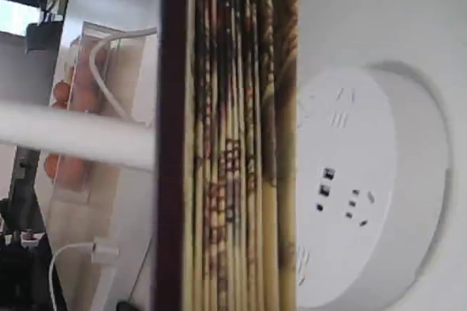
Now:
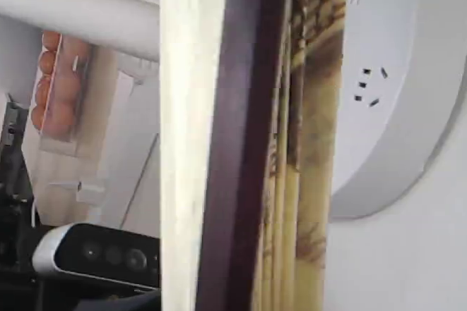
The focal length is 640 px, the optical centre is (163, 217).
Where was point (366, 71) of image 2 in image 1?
[355, 192]
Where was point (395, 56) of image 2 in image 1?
[380, 185]
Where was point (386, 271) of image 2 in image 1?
out of view
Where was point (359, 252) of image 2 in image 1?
out of view
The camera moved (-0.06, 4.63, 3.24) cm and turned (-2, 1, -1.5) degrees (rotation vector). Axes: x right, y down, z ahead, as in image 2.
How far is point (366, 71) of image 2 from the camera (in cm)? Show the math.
In image 1: (355, 192)
Lens distortion: small
Corrected for the turn = (355, 192) rotated by (2, -1, 1.5) degrees = (344, 175)
Shift in y = 175 − 71 = 104 px
Pixels from centre = 175 − 217 = -42 px
Depth = (focal length × move down − pixels from centre × move ahead) ÷ shift = (640 × 4.63 − (-42) × 3.24) ÷ 104 = (2963.2 − (-136.08)) ÷ 104 = 3099.28 ÷ 104 = 29.8 cm
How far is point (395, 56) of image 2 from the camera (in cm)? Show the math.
In image 1: (380, 185)
Lens distortion: small
Corrected for the turn = (380, 185) rotated by (2, -1, 1.5) degrees = (369, 168)
Shift in y = 168 − 56 = 112 px
Pixels from centre = 168 − 217 = -49 px
Depth = (focal length × move down − pixels from centre × move ahead) ÷ shift = (640 × 4.63 − (-49) × 3.24) ÷ 112 = (2963.2 − (-158.76)) ÷ 112 = 3121.96 ÷ 112 = 27.9 cm
